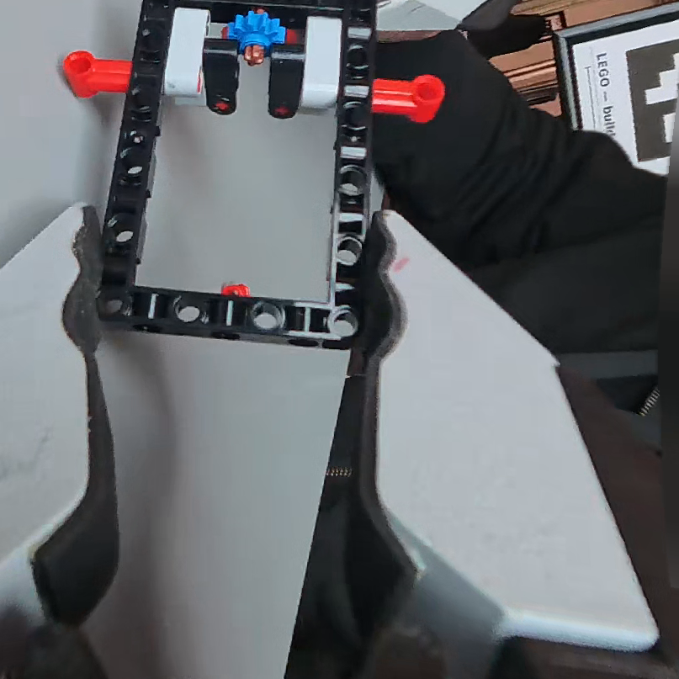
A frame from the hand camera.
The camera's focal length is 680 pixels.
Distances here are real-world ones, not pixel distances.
The distance from pixel (335, 70) to pixel (409, 639) is 12.6 centimetres.
The distance from pixel (278, 93) to pixel (368, 277) is 5.6 centimetres.
The distance from pixel (110, 633) to pixel (565, 211) is 42.1 centimetres.
In the comparison between pixel (335, 70) and pixel (409, 639), the closer to the camera is pixel (409, 639).
Measured from the camera, pixel (565, 211) sits behind pixel (368, 277) by 35.1 centimetres.
The estimated depth of pixel (110, 633) from the camera is 14.5 centimetres.
